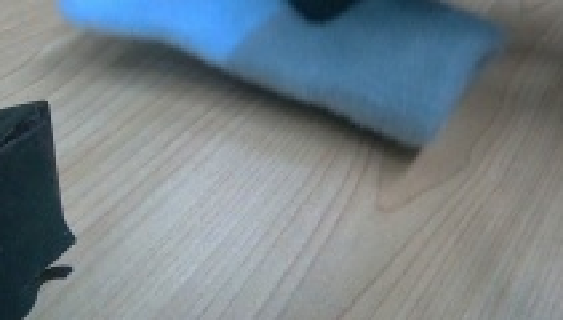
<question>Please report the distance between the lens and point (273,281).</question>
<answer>0.145 m.</answer>
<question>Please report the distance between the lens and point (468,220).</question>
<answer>0.160 m.</answer>
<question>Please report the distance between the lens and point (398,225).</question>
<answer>0.158 m.</answer>
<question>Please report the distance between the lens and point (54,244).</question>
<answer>0.090 m.</answer>
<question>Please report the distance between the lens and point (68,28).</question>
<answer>0.212 m.</answer>
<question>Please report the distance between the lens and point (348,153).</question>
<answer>0.175 m.</answer>
